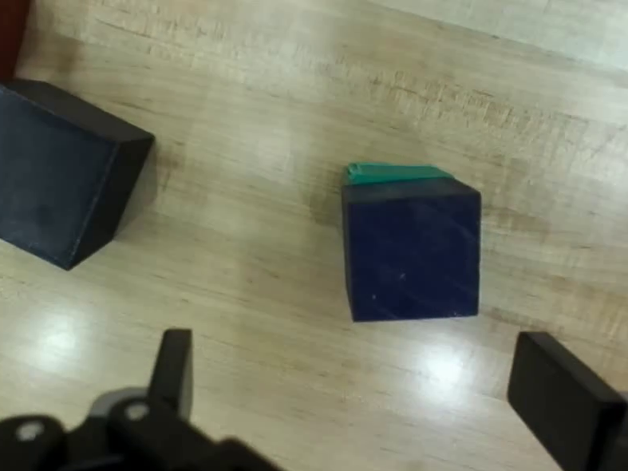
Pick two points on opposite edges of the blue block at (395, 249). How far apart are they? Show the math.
Real size ~ 5.3 cm
Endpoints: (345, 252), (480, 245)
Size in the image = sqrt((480 - 345)**2 + (252 - 245)**2) = 135 px
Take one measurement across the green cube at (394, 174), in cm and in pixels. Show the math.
Real size ~ 5.3 cm
Endpoints: (346, 174), (450, 174)
Size in the image = 450 - 346 = 104 px
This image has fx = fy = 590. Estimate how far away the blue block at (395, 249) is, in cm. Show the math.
Depth = focal length * real size / size in the image = 590 * 5.3 / 135 = 23.2 cm
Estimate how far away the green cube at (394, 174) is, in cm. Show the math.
Depth = focal length * real size / size in the image = 590 * 5.3 / 104 = 30.1 cm
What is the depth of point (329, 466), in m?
0.366
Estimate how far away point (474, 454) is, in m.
0.355
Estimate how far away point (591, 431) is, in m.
0.125
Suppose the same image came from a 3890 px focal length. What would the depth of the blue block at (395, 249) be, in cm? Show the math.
Depth = focal length * real size / size in the image = 3890 * 5.3 / 135 = 152.7 cm
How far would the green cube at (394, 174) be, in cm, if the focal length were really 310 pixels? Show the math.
Depth = focal length * real size / size in the image = 310 * 5.3 / 104 = 15.8 cm
